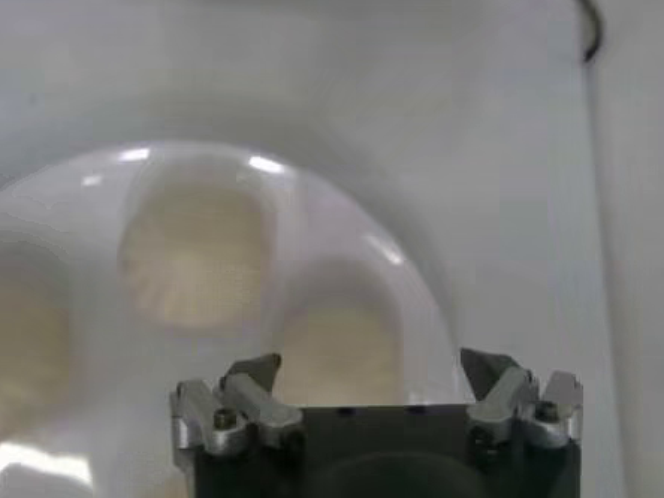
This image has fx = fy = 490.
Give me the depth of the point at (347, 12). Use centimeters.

about 36.1cm

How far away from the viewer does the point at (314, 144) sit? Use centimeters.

about 33.7cm

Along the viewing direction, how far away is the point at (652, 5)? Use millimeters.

about 425mm

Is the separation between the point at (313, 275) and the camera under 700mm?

yes

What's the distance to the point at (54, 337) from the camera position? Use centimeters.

about 27.6cm

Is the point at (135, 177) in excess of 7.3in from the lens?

yes

